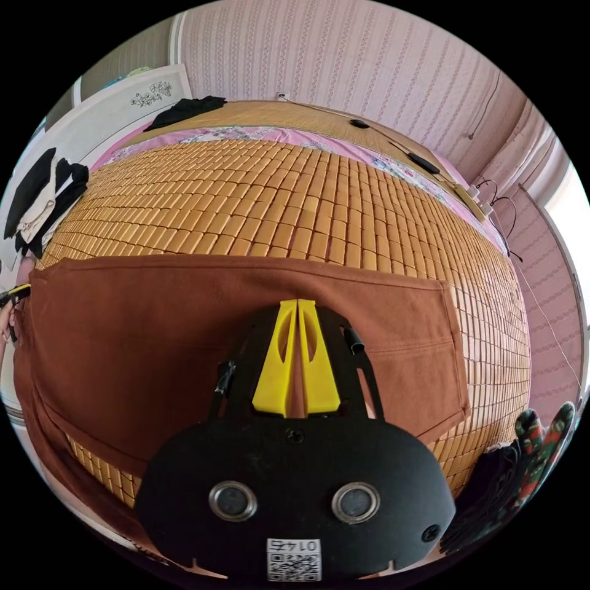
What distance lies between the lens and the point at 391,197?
333 mm

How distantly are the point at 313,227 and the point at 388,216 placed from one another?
0.587ft

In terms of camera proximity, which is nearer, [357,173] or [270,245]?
[270,245]

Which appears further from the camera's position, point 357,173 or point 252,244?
point 357,173

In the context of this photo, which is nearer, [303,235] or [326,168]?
[303,235]

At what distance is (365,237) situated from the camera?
0.260 meters

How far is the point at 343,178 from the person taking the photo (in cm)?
32.9

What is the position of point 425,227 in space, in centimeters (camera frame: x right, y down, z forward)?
(30.7, -16.9, 30.5)

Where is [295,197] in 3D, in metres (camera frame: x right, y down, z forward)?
(0.006, -0.186, 0.280)

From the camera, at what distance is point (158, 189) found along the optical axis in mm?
277

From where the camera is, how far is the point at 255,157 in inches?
13.25

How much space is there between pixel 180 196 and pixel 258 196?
166 millimetres

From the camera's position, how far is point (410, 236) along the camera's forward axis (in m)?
0.283

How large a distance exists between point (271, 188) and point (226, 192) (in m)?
0.088

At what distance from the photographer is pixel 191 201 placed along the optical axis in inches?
10.34

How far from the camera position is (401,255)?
10.11 inches

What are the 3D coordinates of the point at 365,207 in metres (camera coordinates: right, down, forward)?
(0.146, -0.184, 0.294)

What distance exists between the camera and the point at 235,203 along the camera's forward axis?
264 mm

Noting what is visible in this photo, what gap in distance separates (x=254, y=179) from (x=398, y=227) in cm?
30.7

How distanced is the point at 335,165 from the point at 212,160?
1.040ft

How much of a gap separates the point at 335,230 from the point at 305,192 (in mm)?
106
